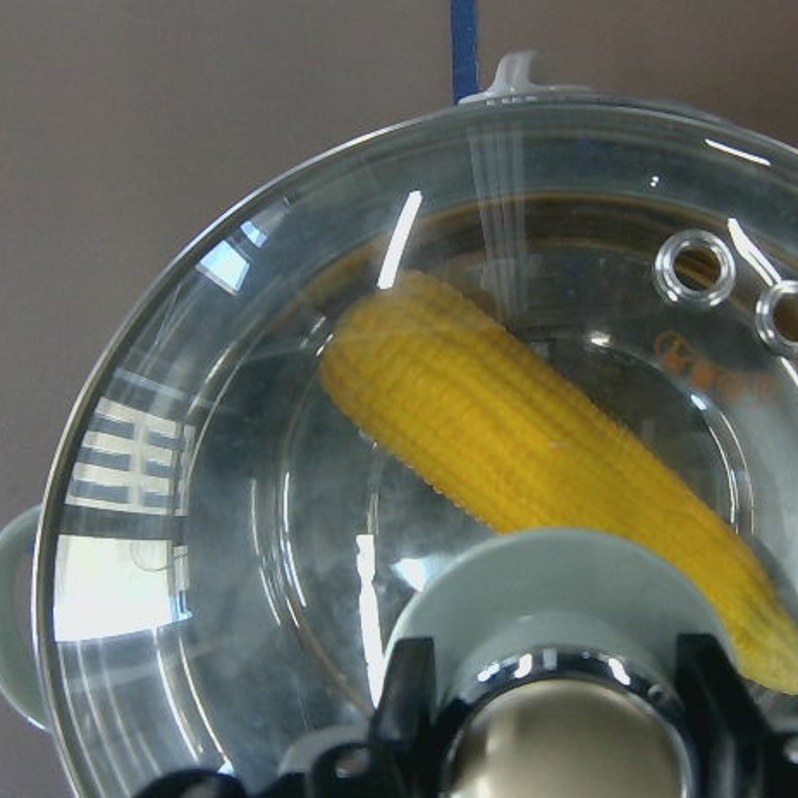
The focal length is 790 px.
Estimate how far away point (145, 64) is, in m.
0.312
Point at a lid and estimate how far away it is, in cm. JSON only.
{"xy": [740, 306], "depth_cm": 22.1}
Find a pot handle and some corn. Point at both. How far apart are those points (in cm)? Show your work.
Pot handle: pixel (11, 661), depth ≈ 21.9 cm
Corn: pixel (446, 389), depth ≈ 22.3 cm
Difference across the image ≈ 14.2 cm
Depth difference = 22.3 - 21.9 = 0.4 cm
Distance = √(difference across the image² + depth difference²) = √(14.2² + 0.4²) = 14.2 cm
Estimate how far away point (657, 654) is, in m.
0.152
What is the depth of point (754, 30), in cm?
29.4
